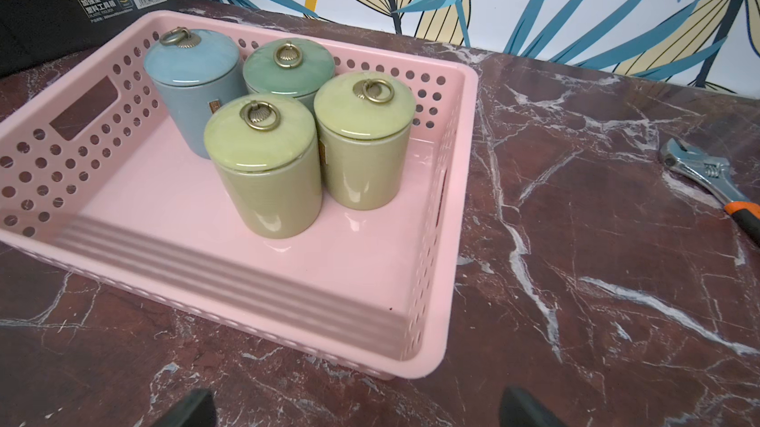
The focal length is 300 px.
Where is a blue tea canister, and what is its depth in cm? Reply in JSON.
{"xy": [194, 65], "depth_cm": 25.5}
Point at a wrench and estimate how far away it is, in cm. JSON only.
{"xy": [684, 159], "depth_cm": 31.6}
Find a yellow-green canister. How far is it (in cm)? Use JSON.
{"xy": [260, 134], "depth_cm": 20.6}
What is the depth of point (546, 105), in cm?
37.9
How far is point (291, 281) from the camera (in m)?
0.253
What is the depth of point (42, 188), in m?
0.255
